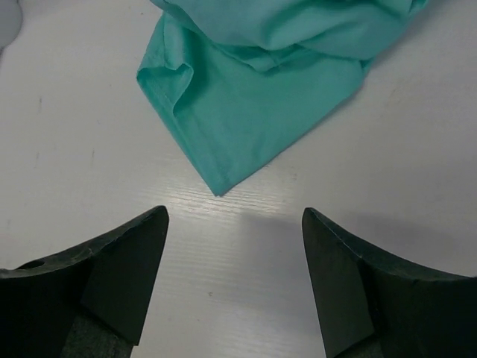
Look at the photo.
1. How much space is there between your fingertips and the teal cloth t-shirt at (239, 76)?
13.7 centimetres.
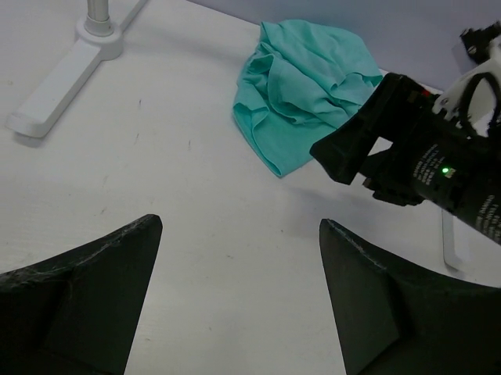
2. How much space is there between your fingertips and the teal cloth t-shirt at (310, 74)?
38.6 centimetres.
